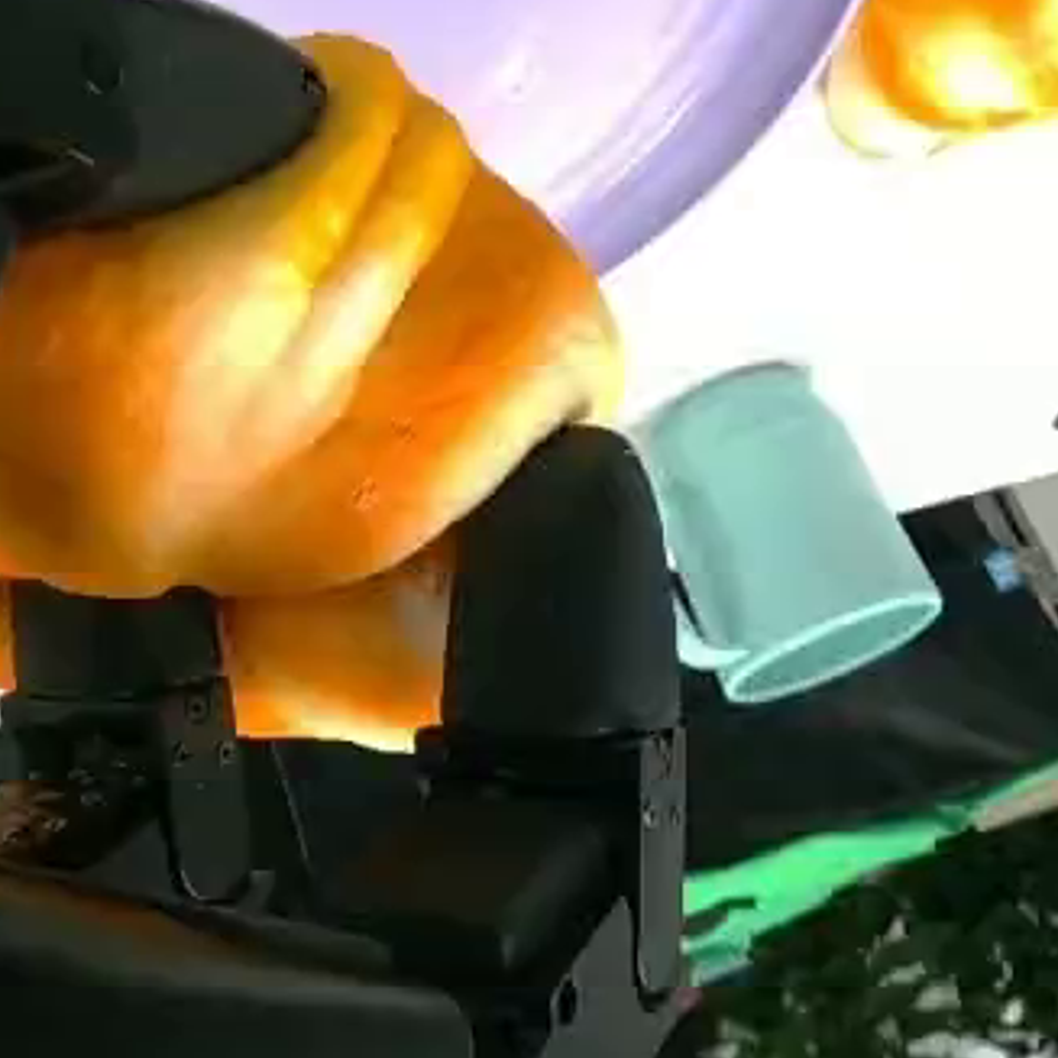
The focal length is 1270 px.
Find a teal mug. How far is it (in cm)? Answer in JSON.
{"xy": [800, 571], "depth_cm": 39.9}
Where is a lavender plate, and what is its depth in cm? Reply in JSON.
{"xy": [613, 46], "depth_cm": 25.1}
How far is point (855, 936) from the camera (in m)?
4.49
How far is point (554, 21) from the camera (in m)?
0.24
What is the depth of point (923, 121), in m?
0.28
